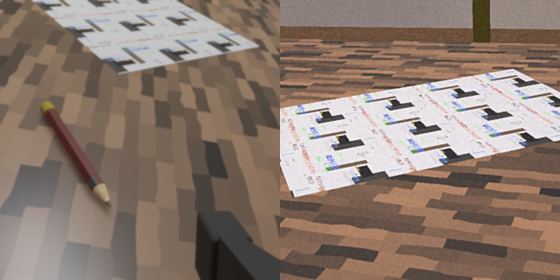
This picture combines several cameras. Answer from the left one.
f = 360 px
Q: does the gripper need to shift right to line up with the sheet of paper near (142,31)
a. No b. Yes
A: b. Yes
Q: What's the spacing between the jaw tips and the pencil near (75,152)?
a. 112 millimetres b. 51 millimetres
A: a. 112 millimetres
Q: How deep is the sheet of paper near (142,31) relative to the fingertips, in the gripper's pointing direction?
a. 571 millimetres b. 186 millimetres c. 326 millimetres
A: c. 326 millimetres
